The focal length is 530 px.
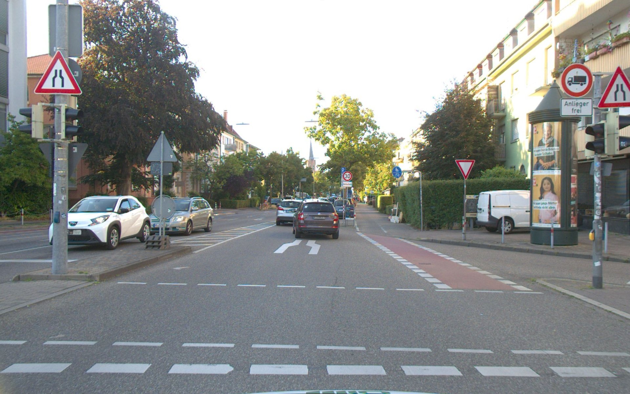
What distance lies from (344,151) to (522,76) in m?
16.6

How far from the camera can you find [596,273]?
12.1 m

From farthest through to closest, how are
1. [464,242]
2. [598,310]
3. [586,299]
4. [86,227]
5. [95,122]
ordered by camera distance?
[95,122]
[464,242]
[86,227]
[586,299]
[598,310]

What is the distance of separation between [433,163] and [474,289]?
93.1 feet

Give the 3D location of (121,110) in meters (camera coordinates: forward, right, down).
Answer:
(38.24, -14.35, -5.74)

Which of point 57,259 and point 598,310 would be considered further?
point 57,259

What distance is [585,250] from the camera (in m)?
16.7

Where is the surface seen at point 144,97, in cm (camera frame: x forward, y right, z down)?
(3947, -1309, -686)

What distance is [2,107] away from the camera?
3931 centimetres

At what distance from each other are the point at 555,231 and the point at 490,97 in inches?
929

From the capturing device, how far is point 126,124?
39.0m

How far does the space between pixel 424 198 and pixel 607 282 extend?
53.3 feet

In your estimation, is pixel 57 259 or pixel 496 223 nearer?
pixel 57 259

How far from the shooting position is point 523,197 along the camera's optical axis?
23.0 meters

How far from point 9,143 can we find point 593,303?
119 feet

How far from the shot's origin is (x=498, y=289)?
9.70 metres

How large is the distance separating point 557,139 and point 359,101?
31659mm

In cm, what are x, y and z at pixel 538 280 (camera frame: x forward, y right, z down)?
(1141, 471, 178)

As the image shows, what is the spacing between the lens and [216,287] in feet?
30.0

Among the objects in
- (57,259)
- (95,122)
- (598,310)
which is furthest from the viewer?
(95,122)

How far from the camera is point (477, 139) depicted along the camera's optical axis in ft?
119

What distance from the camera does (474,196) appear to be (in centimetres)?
2552

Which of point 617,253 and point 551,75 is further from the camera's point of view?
point 551,75
